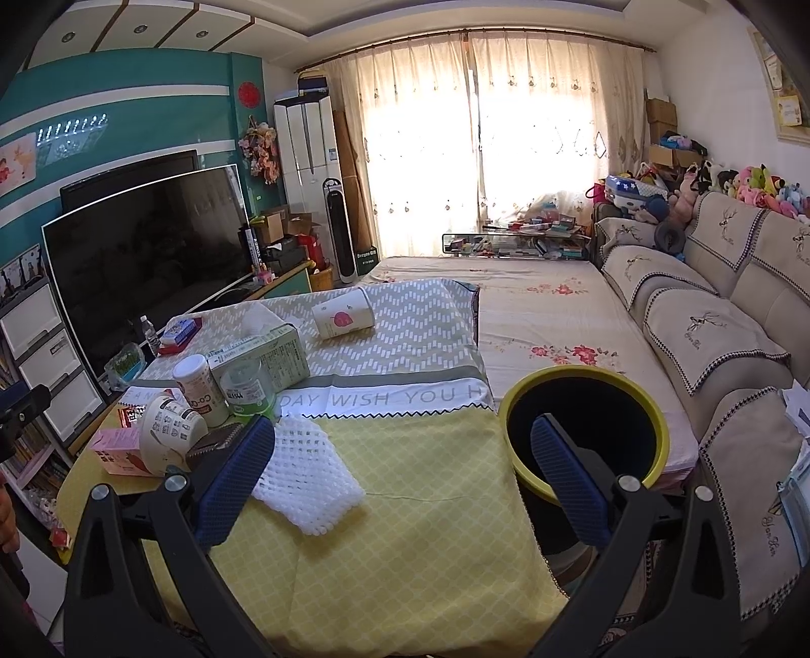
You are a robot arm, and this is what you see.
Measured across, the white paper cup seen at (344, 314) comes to 5.6 centimetres.
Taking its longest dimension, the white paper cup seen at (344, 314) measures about 8.3 centimetres.
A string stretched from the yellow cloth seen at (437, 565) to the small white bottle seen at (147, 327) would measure 159.9 centimetres.
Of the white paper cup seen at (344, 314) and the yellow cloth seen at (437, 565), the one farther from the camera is the white paper cup.
